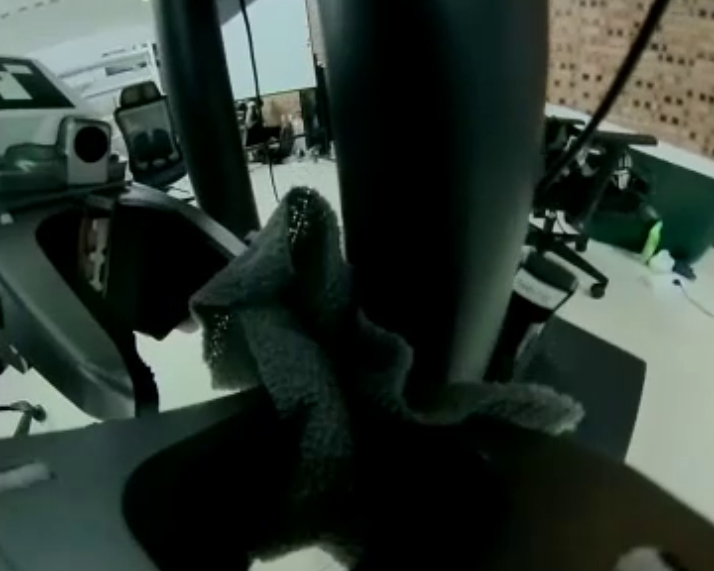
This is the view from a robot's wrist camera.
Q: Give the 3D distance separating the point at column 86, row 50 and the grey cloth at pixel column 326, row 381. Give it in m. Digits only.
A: 5.58
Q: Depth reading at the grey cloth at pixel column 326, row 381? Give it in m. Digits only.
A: 0.09
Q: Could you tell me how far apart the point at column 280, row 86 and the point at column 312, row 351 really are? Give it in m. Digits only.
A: 2.90
